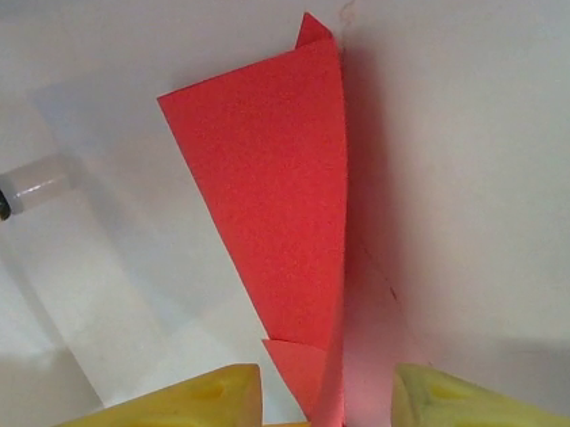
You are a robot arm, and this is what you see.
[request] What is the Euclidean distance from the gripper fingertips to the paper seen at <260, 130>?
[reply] 8.4 centimeters.
